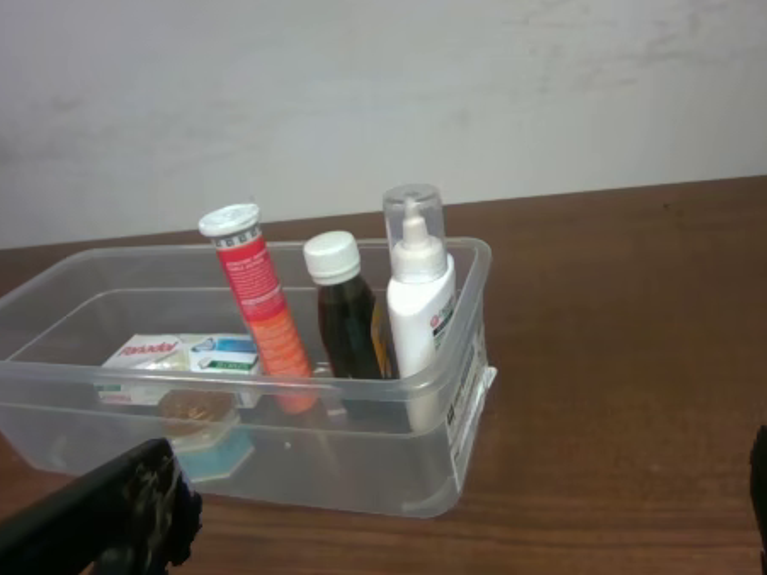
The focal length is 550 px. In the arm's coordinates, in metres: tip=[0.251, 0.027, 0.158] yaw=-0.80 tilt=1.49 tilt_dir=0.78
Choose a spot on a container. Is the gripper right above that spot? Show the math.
Container: at (320, 466)
Spot straight below the gripper: below the picture
Offset right in the picture ≈ -0.084 m
Offset up in the picture ≈ 0.127 m
Picture right, in the arm's axes = (cos(yaw), sin(yaw)) = (cos(-0.80), sin(-0.80)) = (0.697, -0.717)
Picture up, in the arm's axes = (-sin(yaw), cos(yaw)) = (0.717, 0.697)
Move = offset right × picture right + offset up × picture up = -0.084 × (0.697, -0.717) + 0.127 × (0.717, 0.697) = (0.033, 0.149) m
Target = tip + move = (0.251, 0.027) + (0.033, 0.149) = (0.284, 0.176) m
Distance to move = √(0.033² + 0.149²) = 0.153 m
Lined up (within 0.02 m)? 0.153 ≥ 0.02, so no
